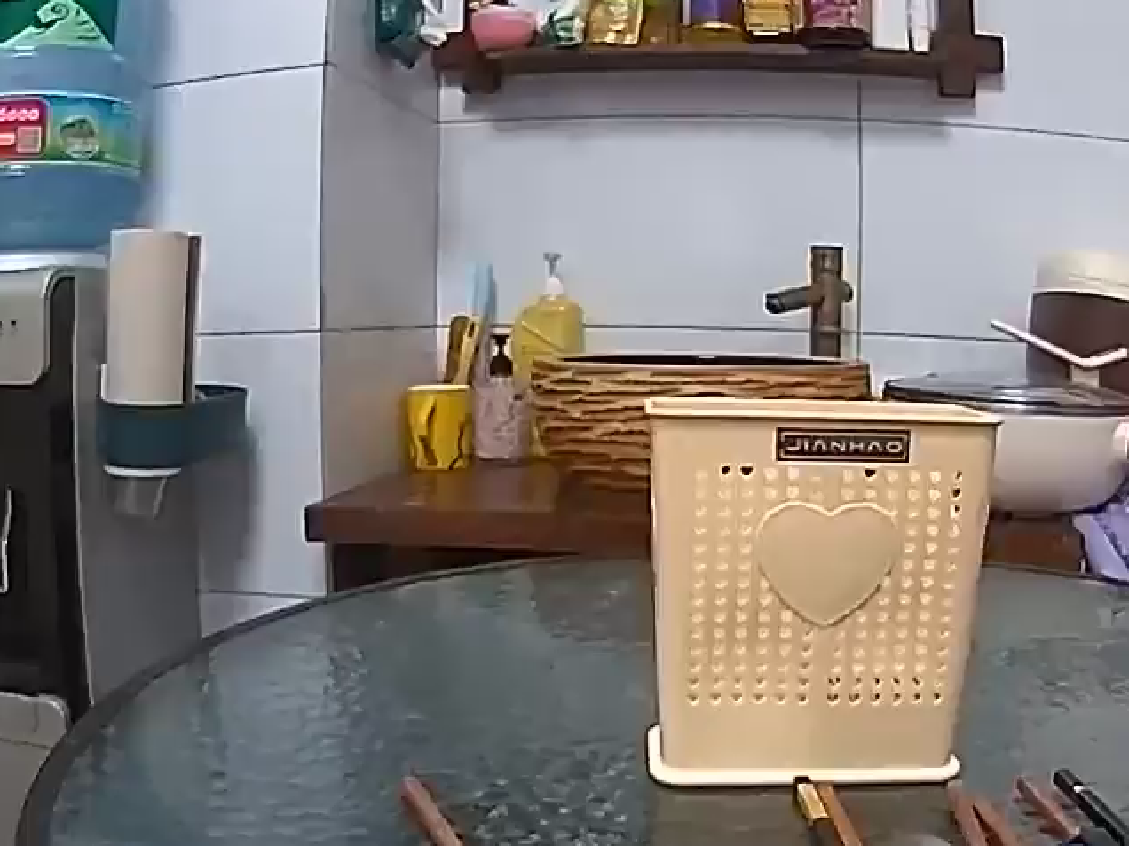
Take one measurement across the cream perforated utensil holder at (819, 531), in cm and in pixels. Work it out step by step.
Actual span ≈ 13.2 cm
Edges: (655, 593), (975, 593)
Span in pixels = 975 - 655 = 320 px
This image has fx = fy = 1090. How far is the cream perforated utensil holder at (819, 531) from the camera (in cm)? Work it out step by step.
Depth = focal length · actual span / span in pixels = 1090 · 13.2 / 320 = 45.0 cm
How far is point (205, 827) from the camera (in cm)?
39.5
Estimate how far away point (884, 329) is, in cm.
144.3
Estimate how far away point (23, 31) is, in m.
0.888
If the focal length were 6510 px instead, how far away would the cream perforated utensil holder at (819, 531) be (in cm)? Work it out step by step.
Depth = focal length · actual span / span in pixels = 6510 · 13.2 / 320 = 268.5 cm
